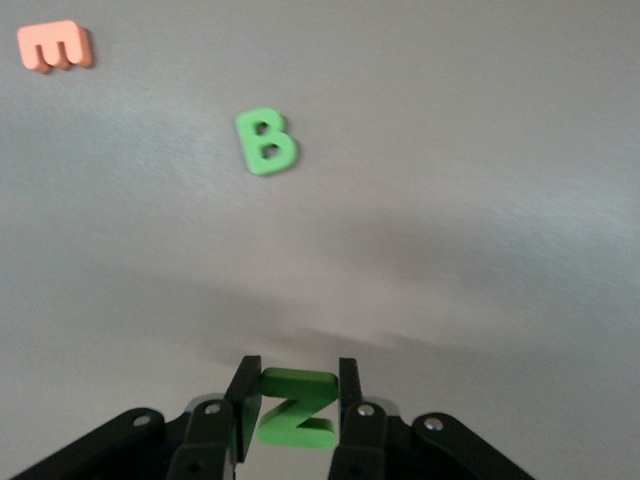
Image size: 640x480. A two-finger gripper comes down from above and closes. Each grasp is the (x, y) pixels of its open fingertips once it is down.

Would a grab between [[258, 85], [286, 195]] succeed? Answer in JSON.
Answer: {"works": true}

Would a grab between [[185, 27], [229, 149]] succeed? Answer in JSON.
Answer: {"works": false, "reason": "misses"}

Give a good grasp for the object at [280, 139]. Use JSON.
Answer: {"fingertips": [[226, 154], [313, 128]]}

